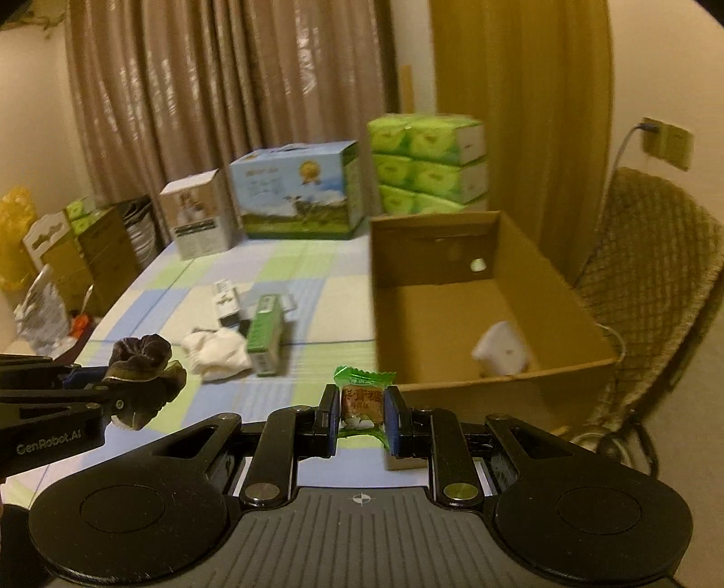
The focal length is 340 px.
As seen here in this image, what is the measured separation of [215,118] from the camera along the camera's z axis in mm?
1308

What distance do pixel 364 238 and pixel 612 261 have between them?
2.057 ft

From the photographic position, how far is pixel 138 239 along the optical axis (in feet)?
4.608

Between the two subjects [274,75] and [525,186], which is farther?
[274,75]

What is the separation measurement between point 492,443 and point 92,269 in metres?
1.482

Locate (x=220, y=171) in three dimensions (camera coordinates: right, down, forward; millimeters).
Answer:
(-346, -348, 731)

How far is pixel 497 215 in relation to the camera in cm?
48.9

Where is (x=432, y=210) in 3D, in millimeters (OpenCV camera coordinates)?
(156, -226, 709)

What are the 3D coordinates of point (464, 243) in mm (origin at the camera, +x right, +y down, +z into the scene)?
(166, -113, 521)

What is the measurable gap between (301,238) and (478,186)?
1.351 ft

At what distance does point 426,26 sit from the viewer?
0.565m

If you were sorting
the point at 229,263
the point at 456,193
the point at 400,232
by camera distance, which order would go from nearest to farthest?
the point at 400,232 → the point at 456,193 → the point at 229,263

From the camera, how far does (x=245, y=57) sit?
1.158 meters

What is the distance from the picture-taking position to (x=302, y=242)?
75.7cm

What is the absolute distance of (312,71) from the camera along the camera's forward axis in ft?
3.956

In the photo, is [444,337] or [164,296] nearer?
[444,337]

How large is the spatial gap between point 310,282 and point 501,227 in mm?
348

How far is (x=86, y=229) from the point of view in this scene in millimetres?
994

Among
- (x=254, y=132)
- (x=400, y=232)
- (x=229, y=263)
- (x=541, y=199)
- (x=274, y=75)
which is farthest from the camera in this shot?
(x=254, y=132)

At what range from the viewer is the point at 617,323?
650mm

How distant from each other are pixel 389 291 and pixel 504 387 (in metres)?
0.343

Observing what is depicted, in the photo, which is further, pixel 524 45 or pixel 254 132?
pixel 254 132

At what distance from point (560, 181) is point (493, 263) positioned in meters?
0.458
